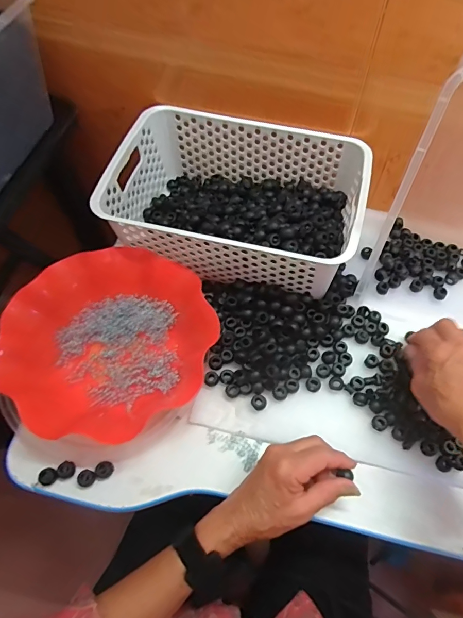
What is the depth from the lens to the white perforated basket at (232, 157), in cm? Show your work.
Edges: (99, 178), (362, 223)
Real span parallel to the image plane ~ 35.5 cm
Apparent span = sqrt((362 - 99)**2 + (223 - 178)**2) = 267 px
Focal length ~ 410 px
Depth = focal length * real span / apparent span = 410 * 35.5 / 267 = 54.5 cm
